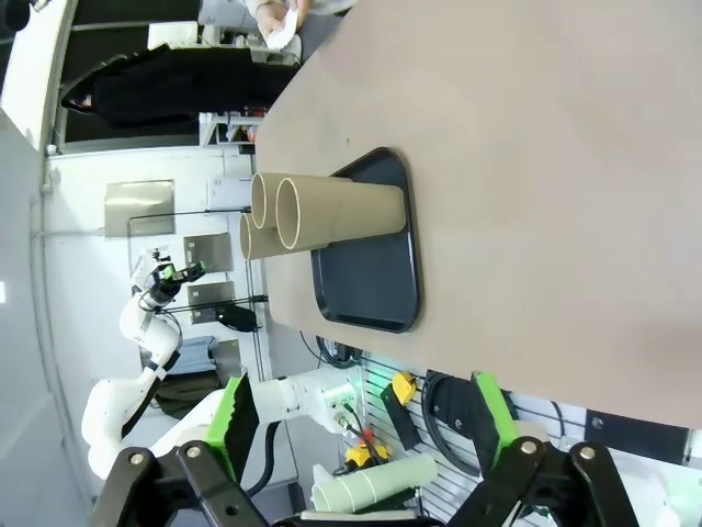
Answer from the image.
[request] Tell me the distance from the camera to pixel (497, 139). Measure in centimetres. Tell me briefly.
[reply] The scene depth at pixel (497, 139) is 37.3 cm.
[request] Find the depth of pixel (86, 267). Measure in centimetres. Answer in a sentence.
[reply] The estimated depth of pixel (86, 267) from the camera is 359.6 cm.
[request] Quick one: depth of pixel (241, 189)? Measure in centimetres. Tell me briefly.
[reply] The scene depth at pixel (241, 189) is 414.7 cm.
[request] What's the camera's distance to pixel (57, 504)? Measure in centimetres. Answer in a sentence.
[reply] From where the picture was taken, pixel (57, 504) is about 248.3 cm away.
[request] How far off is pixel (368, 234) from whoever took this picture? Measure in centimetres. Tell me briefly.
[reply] The distance from the camera to pixel (368, 234) is 51.0 cm.
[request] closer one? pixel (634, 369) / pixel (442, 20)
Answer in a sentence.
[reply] In the comparison between pixel (634, 369) and pixel (442, 20), the closer to the camera is pixel (634, 369).
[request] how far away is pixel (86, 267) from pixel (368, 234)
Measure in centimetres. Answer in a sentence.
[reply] A straight line from pixel (368, 234) to pixel (86, 267) would be 421.7 cm long.
